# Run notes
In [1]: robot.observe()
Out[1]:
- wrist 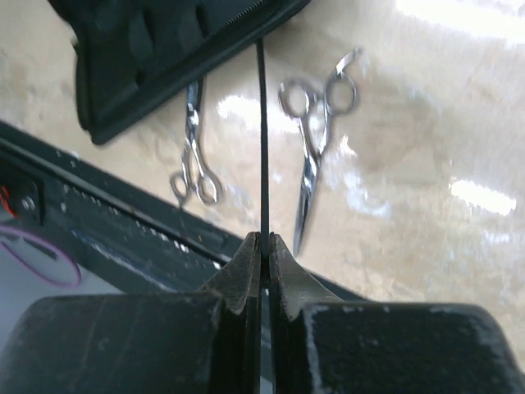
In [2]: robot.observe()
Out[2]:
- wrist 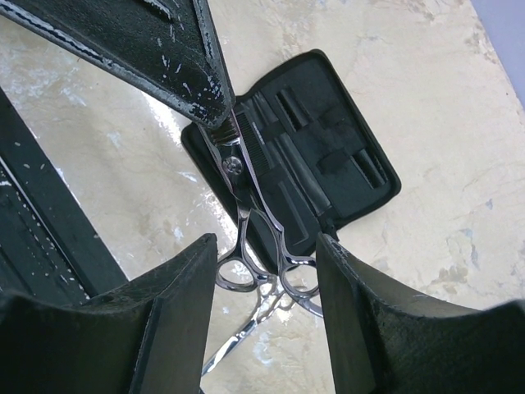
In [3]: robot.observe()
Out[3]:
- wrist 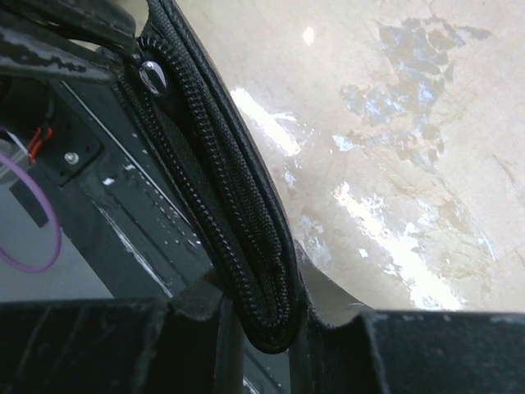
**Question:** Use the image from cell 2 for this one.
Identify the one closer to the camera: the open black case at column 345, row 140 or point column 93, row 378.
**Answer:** point column 93, row 378

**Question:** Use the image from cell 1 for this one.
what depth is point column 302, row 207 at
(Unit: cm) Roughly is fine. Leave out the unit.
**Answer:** 26

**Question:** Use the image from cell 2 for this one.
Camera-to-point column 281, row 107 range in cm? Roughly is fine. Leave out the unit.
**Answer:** 41

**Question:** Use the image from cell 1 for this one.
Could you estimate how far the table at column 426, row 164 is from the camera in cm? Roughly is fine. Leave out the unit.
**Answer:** 22

